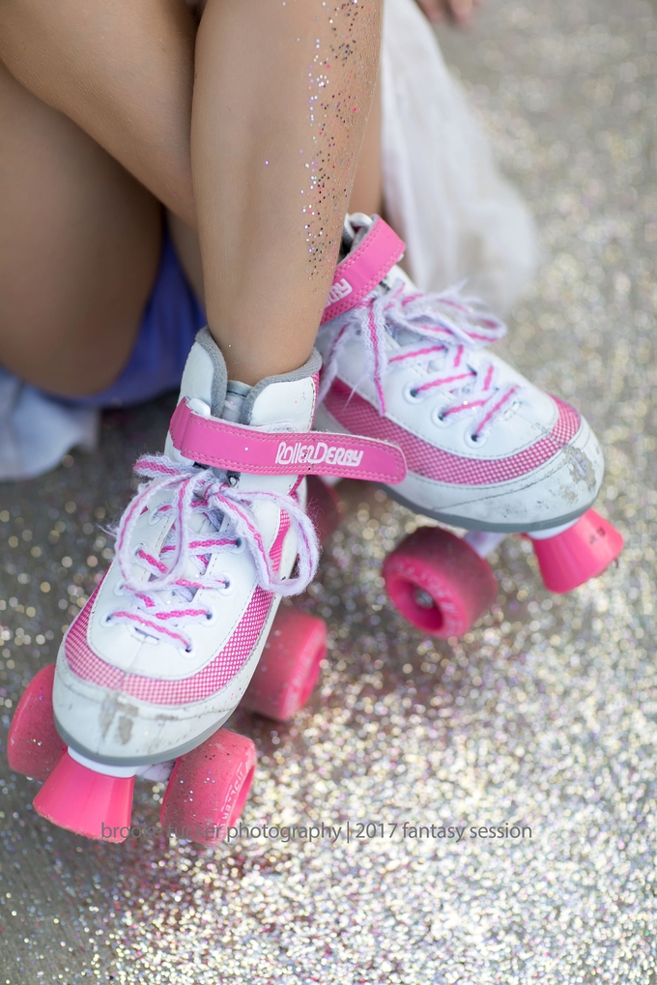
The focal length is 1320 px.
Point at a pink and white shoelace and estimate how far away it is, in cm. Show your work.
Position in the image: (198, 546)
Opposite edges: (123, 577), (297, 505)
Size in pixels = √((297 − 123)² + (577 − 505)²) = 188 px
True size ≈ 8.8 cm
Distance = focal length × true size ÷ size in pixels = 1320 × 8.8 ÷ 188 = 61.8 cm
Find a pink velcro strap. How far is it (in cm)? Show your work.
Position in the image: (282, 449)
Opposite edges: (169, 433), (404, 467)
Size in pixels = √((404 − 169)² + (467 − 433)²) = 237 px
True size ≈ 11.0 cm
Distance = focal length × true size ÷ size in pixels = 1320 × 11.0 ÷ 237 = 61.3 cm
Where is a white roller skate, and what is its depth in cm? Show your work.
Position in the image: (191, 609)
Opposite edges: (93, 833), (313, 353)
Size in pixels = √((313 − 93)² + (833 − 353)²) = 528 px
True size ≈ 24.5 cm
Distance = focal length × true size ÷ size in pixels = 1320 × 24.5 ÷ 528 = 61.2 cm
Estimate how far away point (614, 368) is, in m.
0.88
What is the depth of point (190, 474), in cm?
61.9
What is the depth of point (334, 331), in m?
0.67
